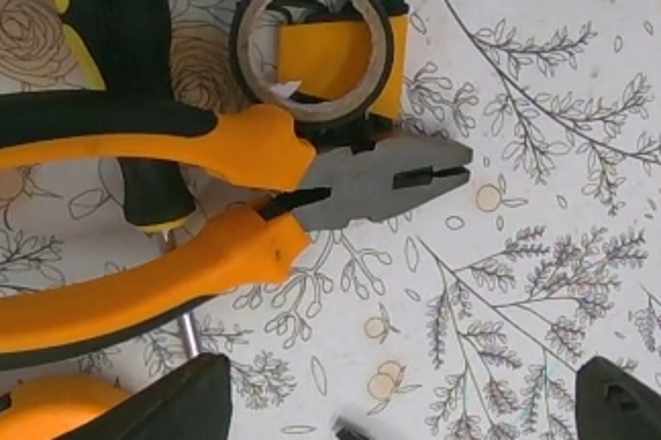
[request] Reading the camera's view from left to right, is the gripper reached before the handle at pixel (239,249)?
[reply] no
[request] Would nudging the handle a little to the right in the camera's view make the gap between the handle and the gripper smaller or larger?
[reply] smaller
